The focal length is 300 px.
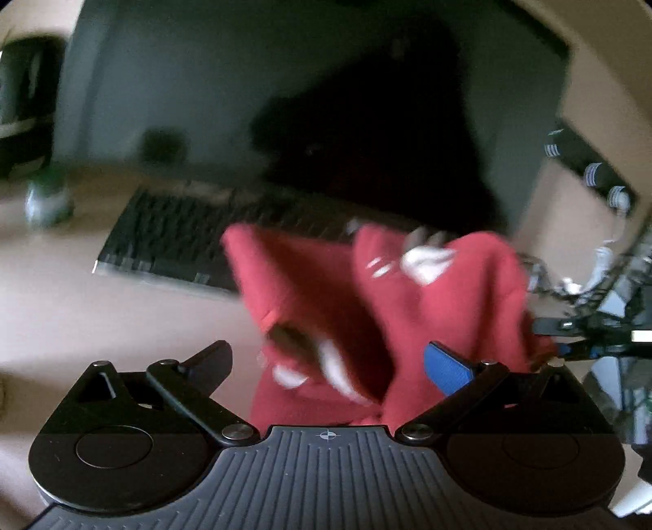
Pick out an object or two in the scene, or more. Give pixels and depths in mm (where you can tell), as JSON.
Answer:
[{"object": "beige counter", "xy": [82, 318], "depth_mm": 219}, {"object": "red garment", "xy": [367, 310]}, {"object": "dark monitor", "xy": [285, 94], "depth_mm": 298}, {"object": "black keyboard", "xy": [171, 241], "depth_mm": 313}, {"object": "blurred bottle", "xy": [47, 200]}]

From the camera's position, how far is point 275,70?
282 millimetres

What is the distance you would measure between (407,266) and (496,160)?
25.8cm

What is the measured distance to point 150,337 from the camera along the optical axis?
23.9 centimetres

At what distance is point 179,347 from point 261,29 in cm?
33.6

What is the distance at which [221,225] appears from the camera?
348 millimetres

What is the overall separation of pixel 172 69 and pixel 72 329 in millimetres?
291

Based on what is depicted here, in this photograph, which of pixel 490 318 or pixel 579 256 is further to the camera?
pixel 579 256

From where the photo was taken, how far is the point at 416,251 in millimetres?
243

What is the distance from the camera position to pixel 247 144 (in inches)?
12.65

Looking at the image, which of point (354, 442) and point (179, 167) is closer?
point (354, 442)

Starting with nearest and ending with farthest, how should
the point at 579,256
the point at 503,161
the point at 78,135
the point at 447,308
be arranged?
the point at 447,308 < the point at 78,135 < the point at 503,161 < the point at 579,256

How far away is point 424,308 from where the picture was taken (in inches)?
8.52

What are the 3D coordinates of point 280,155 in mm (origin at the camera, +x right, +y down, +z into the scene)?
(-53, -127, 334)

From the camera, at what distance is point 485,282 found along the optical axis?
21.5cm

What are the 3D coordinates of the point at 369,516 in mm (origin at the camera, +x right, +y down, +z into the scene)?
(7, 41, 37)

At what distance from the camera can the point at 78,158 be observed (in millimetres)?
281

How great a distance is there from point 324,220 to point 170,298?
223 millimetres
